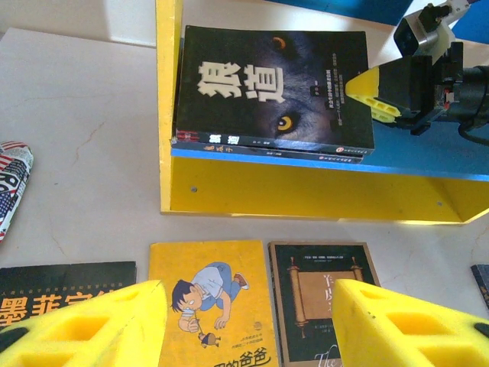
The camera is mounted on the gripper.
Query: To slide the brown book at x=306, y=267 horizontally in the image until it touches the yellow book at x=219, y=323, which way does the brown book at x=306, y=267 move, left or right?
Result: Left
Query: Would the yellow book at x=219, y=323 have to move rightward in the image to sit directly above or below the brown book at x=306, y=267?
Result: Yes
